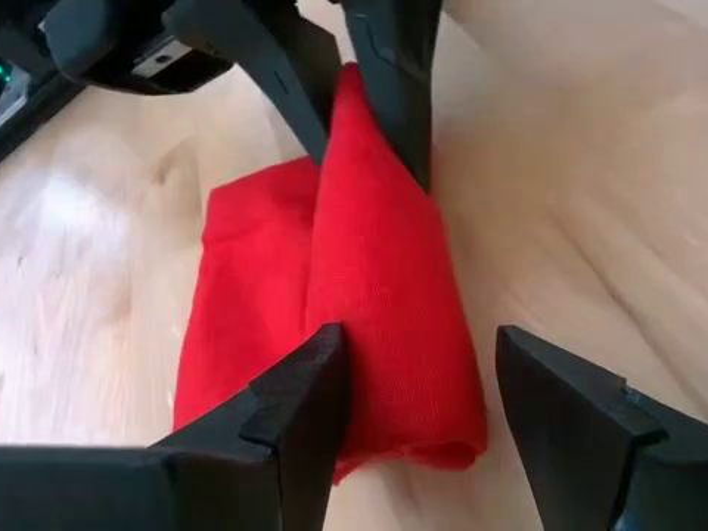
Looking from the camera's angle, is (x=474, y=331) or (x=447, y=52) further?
(x=447, y=52)

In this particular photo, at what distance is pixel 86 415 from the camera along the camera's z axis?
0.690 ft

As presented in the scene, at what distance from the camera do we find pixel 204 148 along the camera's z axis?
0.270m

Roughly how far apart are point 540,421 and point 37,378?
0.254 m

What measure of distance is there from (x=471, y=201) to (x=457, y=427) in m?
0.078

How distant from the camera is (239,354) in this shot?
162 millimetres

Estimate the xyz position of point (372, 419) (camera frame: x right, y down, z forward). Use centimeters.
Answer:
(0.4, 3.4, 10.4)

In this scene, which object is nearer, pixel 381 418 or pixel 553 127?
pixel 381 418

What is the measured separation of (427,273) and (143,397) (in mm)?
136

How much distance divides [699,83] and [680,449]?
12.4cm

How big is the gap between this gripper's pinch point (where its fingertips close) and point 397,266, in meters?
0.024

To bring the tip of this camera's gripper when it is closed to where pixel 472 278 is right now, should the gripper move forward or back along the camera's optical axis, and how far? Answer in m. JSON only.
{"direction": "forward", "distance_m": 0.033}

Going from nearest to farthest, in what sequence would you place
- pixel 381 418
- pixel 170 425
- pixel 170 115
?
pixel 381 418
pixel 170 425
pixel 170 115

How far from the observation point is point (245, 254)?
0.613 ft

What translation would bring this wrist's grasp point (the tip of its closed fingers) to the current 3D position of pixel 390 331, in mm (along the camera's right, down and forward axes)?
(-9, -5, 3)

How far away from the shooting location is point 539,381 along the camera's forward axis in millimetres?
85

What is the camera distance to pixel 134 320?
225mm

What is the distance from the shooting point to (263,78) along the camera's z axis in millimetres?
161

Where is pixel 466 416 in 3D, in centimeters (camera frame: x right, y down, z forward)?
(2.6, 3.4, 10.6)

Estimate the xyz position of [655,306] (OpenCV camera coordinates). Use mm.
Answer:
(73, 10, 110)

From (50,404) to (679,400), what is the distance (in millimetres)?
251

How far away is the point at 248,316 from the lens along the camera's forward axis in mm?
171

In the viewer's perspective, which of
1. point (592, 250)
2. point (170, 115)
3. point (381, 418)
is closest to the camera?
point (381, 418)

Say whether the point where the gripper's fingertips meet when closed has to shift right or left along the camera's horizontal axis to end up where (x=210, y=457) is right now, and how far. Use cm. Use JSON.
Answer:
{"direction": "left", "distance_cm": 2.9}

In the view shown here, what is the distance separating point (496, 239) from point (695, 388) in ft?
0.211

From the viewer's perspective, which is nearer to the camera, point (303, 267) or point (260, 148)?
point (303, 267)

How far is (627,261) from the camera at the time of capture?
11.9 centimetres
